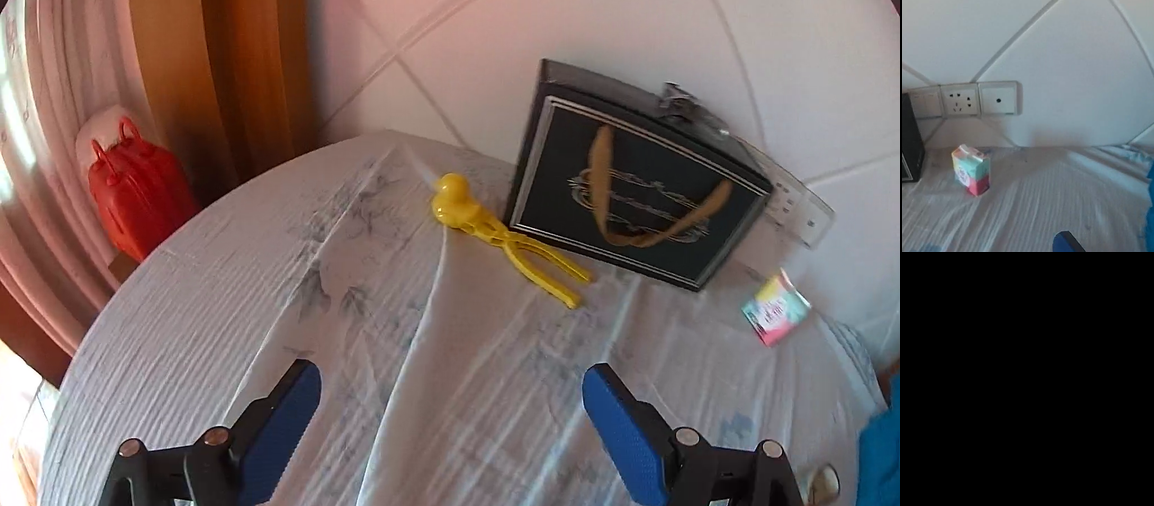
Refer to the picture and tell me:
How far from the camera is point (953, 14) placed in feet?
1.252

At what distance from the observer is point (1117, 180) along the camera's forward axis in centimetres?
47.4

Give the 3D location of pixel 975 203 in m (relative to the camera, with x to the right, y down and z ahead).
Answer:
(-0.099, 0.151, 0.393)

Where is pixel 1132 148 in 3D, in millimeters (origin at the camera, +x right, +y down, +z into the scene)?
(303, 48, 561)

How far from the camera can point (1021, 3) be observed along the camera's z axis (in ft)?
1.281

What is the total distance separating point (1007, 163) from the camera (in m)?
0.498

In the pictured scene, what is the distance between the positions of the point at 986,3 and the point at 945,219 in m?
0.433

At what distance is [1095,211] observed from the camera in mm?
398

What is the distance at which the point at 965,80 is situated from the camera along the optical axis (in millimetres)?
457

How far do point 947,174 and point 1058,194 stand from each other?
0.251 metres

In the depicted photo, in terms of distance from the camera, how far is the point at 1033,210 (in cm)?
39.1

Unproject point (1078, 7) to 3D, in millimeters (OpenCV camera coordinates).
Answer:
(124, -252, 404)

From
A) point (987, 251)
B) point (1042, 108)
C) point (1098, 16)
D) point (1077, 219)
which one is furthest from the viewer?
point (1042, 108)

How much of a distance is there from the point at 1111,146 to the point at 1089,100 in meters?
0.150

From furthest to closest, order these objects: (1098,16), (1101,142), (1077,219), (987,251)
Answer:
(1101,142) > (1098,16) > (1077,219) > (987,251)

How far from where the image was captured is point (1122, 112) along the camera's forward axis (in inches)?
21.19

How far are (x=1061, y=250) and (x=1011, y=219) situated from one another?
0.296 metres

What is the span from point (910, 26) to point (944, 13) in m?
0.078

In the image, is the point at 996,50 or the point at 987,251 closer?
the point at 987,251

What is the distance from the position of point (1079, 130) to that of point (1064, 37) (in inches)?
9.17

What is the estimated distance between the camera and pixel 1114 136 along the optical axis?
0.574 metres

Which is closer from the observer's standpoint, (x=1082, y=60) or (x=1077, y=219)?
(x=1077, y=219)

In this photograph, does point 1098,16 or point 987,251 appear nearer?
point 987,251
